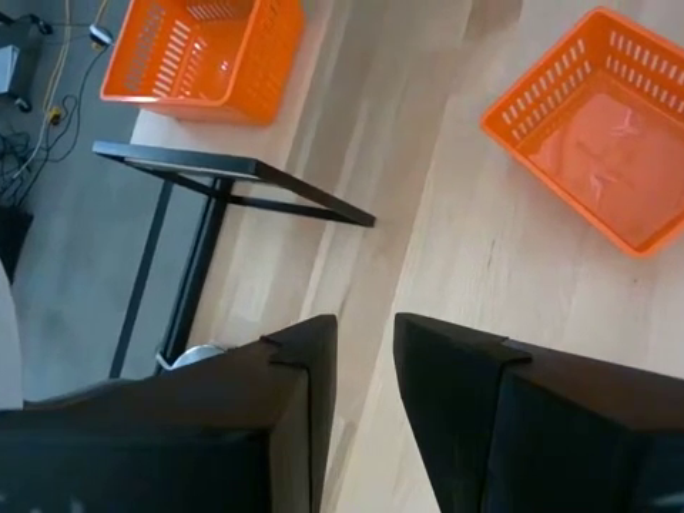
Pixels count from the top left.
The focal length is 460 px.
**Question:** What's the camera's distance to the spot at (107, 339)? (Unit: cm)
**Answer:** 190.9 cm

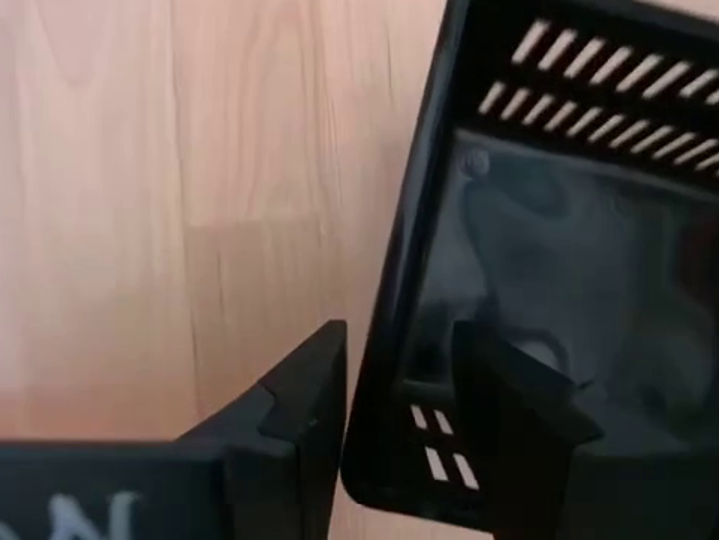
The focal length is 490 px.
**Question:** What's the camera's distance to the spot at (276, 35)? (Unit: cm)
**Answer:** 15.4 cm

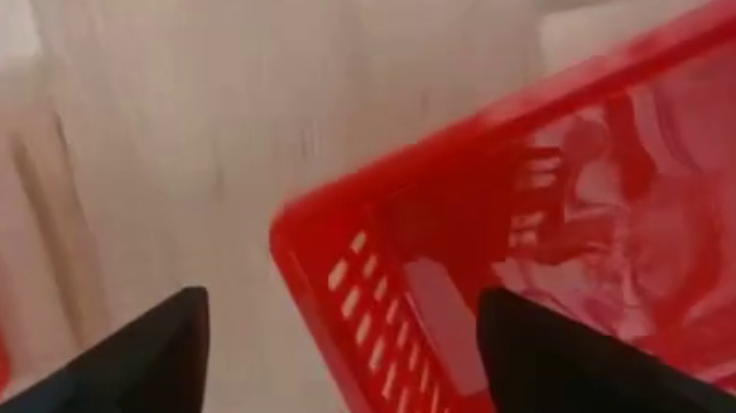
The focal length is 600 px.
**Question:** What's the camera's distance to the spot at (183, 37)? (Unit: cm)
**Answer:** 16.9 cm

